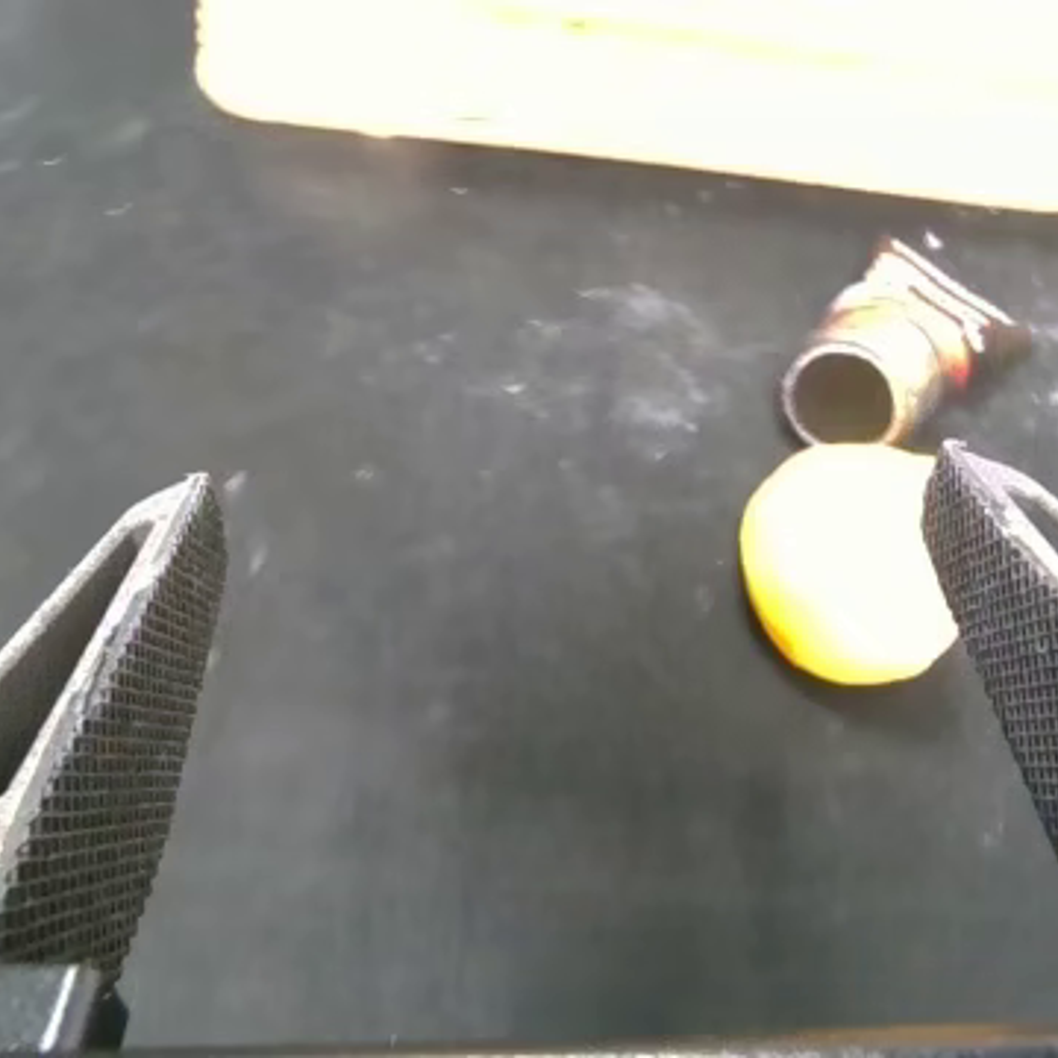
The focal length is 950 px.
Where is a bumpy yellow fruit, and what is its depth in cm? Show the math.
Location: (839, 562)
Edges: (829, 444), (859, 683)
Size in pixels = √((859 − 829)² + (683 − 444)²) = 241 px
True size ≈ 7.2 cm
Distance from the camera = focal length × true size ÷ size in pixels = 950 × 7.2 ÷ 241 = 28.4 cm
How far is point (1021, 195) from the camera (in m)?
0.423
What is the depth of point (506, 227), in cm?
37.9
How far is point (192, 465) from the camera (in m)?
0.307
